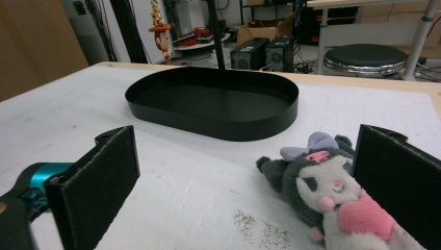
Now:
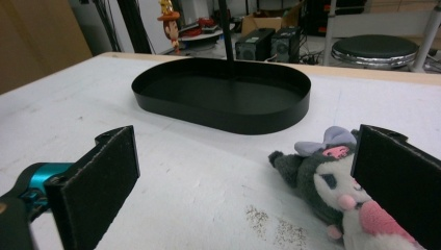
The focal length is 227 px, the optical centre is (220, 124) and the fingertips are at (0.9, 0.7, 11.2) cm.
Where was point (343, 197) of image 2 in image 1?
[323, 199]
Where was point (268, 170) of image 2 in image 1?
[256, 175]
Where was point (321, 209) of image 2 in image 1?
[304, 212]
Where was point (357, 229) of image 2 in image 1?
[335, 229]
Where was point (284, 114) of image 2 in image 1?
[272, 120]
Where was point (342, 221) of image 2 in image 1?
[323, 222]
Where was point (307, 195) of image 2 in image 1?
[290, 198]
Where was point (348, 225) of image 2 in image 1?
[328, 226]
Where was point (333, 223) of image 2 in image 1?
[315, 225]
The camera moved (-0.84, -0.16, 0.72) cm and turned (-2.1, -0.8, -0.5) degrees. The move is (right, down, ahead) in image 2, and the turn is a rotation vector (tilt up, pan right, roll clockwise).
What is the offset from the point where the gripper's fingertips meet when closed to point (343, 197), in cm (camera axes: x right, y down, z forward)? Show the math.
Same point in image 1: (323, 199)
Lens distortion: small
Without the rotation = (323, 199) rotated by (2.1, 0.8, 0.5) degrees = (325, 191)
Parallax in x = 325 - 343 = -18 px
Pixels from centre = 325 - 220 = 105 px
Depth = (focal length * move right - pixels from centre * move ahead) / parallax = (227 * (-0.84) - 105 * 0.72) / (-18) = (-190.68 - 75.6) / (-18) = -266.28 / (-18) = 14.8 cm
Right of the camera = (x - centre x) * depth / focal length = (343 - 220) * 14.8 / 227 = 8.0 cm
Down from the camera = (y - centre y) * depth / focal length = (197 - 124) * 14.8 / 227 = 4.8 cm
Offset = (right, down, depth) - fingertips = (8.0, 4.8, 14.8) - (0.9, 0.7, 11.2) = (7.1, 4.1, 3.6) cm
Between the fingers? no
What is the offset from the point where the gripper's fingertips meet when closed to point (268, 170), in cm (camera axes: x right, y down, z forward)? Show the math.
Same point in image 1: (256, 175)
Lens distortion: small
Without the rotation = (256, 175) rotated by (2.1, 0.8, 0.5) degrees = (259, 167)
Parallax in x = 259 - 268 = -9 px, too small to triangulate
Depth by eye: about 22.7 cm
Right of the camera = (x - centre x) * depth / focal length = (268 - 220) * 22.7 / 227 = 4.8 cm
Down from the camera = (y - centre y) * depth / focal length = (170 - 124) * 22.7 / 227 = 4.6 cm
Offset = (right, down, depth) - fingertips = (4.8, 4.6, 22.7) - (0.9, 0.7, 11.2) = (3.9, 3.9, 11.5) cm
Between the fingers? no
